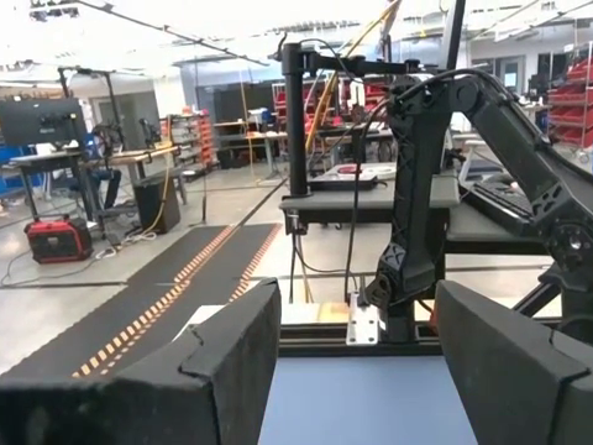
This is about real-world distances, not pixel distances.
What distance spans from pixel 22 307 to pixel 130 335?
110.2 cm

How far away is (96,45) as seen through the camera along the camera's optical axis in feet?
15.448

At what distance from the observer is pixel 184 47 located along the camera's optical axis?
4.841 metres

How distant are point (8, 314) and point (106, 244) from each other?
3.873ft

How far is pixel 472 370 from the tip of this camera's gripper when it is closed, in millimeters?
35

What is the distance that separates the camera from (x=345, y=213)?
0.984 m

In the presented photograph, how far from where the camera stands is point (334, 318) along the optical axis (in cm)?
72.4

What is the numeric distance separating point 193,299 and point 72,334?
2.302ft

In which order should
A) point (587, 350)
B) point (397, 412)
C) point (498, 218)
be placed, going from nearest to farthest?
1. point (587, 350)
2. point (397, 412)
3. point (498, 218)

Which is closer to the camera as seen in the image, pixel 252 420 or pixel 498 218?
pixel 252 420

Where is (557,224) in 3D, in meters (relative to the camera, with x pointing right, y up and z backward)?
(0.241, -0.002, -0.351)

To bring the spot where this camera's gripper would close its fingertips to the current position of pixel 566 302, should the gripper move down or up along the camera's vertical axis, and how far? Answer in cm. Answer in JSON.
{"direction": "down", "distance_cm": 5.6}

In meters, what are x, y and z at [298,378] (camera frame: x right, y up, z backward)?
(0.004, -0.234, -0.597)

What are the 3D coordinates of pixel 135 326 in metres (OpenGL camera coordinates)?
(-0.939, -0.613, -2.398)

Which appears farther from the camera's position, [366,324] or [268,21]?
[268,21]

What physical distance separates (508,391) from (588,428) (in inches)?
0.74

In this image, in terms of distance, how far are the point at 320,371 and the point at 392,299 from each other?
0.507 ft

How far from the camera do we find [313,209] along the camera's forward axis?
1.010 m

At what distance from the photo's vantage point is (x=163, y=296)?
108.45 inches

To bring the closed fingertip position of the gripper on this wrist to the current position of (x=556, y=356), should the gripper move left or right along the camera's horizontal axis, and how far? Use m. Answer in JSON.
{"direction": "right", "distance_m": 0.025}

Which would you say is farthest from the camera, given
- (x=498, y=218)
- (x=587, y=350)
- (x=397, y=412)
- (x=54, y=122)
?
(x=54, y=122)

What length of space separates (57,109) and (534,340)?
15.047 ft

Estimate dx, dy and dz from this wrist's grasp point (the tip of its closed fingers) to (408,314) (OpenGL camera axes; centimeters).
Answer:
(15.9, -12.4, -50.8)

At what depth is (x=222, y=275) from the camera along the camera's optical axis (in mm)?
2977

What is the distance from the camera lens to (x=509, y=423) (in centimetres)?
7.0

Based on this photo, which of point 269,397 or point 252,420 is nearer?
point 252,420

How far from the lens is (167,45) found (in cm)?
479.1
